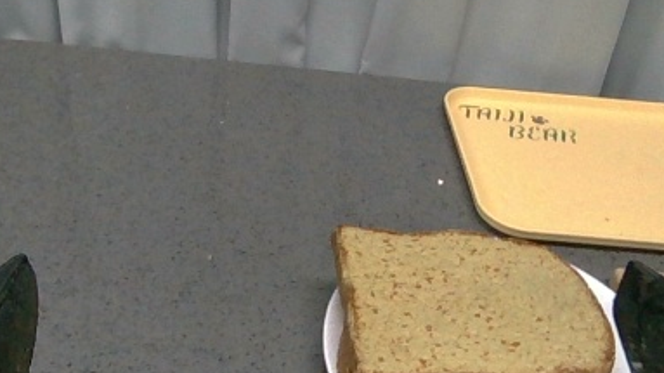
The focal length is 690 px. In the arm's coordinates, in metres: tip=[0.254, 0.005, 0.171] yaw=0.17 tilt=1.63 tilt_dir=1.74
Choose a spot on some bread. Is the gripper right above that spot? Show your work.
Bread: pixel (460, 318)
Spot straight below the gripper: below the picture
Gap right in the picture ≈ 0.104 m
Gap up in the picture ≈ 0.203 m
Picture right, in the arm's axes = (cos(yaw), sin(yaw)) = (cos(0.17), sin(0.17)) = (0.986, 0.169)
Picture up, in the arm's axes = (-sin(yaw), cos(yaw)) = (-0.169, 0.986)
Move = gap right × picture right + gap up × picture up = 0.104 × (0.986, 0.169) + 0.203 × (-0.169, 0.986) = (0.068, 0.218) m
Target = tip + move = (0.254, 0.005) + (0.068, 0.218) = (0.322, 0.223) m
Length of the move = √(0.068² + 0.218²) = 0.228 m
Lined up (within 0.02 m)? 0.228 ≥ 0.02, so no
